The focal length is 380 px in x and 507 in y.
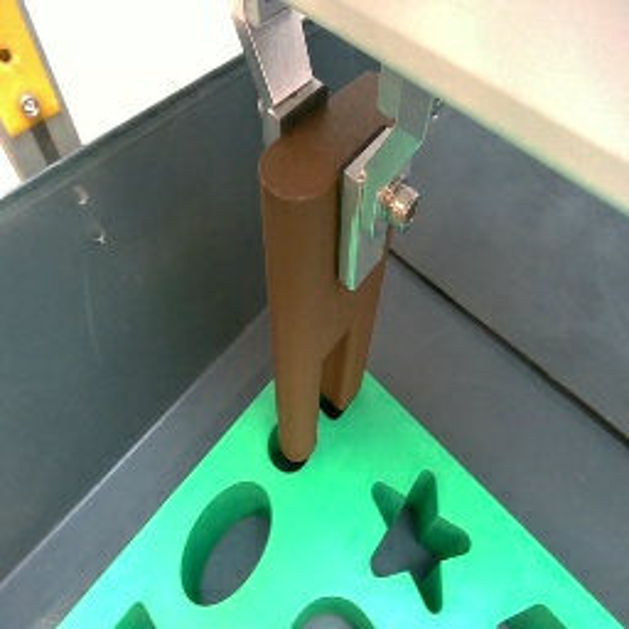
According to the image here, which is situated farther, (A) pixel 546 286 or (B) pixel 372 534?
(A) pixel 546 286

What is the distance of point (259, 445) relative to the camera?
23.5 cm

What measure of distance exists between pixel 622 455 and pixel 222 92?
1.157 feet

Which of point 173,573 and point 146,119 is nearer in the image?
point 173,573

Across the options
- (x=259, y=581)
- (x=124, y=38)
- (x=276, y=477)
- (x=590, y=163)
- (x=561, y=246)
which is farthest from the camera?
(x=561, y=246)

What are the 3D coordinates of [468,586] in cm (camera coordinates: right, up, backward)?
(8.4, -10.7, -19.9)

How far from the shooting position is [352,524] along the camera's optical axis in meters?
0.213

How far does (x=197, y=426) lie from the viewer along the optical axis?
0.293 m

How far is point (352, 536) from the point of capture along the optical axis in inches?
8.28

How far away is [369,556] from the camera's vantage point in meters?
0.206

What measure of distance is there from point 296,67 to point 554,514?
0.914 feet

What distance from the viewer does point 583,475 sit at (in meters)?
0.278

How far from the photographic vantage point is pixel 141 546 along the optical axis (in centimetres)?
20.7

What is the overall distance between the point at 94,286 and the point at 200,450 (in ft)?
0.374

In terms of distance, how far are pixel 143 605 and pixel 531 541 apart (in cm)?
21.1

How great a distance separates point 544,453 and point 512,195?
0.512ft

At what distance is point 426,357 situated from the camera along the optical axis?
324 millimetres

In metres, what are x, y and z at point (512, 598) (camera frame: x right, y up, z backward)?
(0.106, -0.111, -0.197)

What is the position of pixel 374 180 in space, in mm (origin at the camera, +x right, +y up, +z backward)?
(20, 29, -111)

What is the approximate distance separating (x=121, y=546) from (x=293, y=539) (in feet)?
0.412

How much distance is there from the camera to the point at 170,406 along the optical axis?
0.300 m

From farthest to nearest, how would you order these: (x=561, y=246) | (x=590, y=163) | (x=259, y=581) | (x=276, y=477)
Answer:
(x=561, y=246) → (x=276, y=477) → (x=259, y=581) → (x=590, y=163)

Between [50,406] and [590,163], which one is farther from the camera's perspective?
[50,406]
